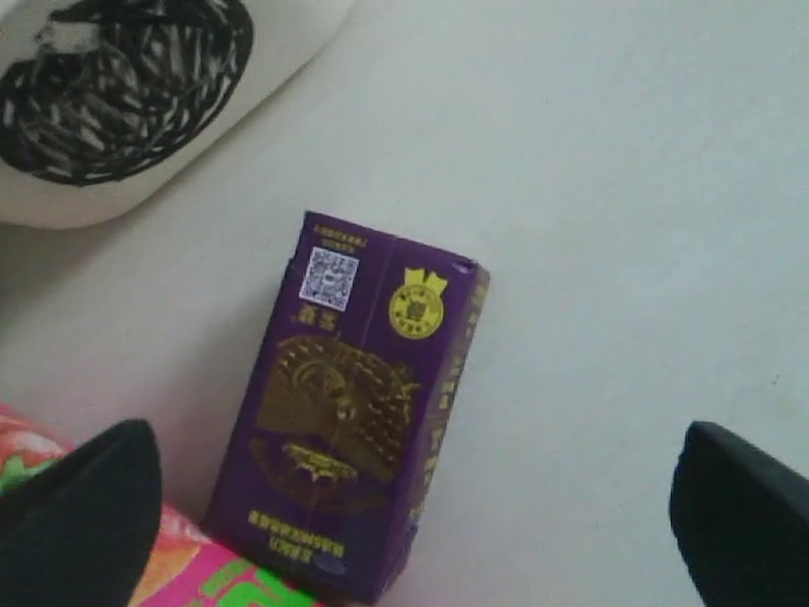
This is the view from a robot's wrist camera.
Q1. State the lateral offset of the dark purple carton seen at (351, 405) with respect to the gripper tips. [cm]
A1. 1.6 left

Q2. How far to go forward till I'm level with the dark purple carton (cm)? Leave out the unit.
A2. 3.8

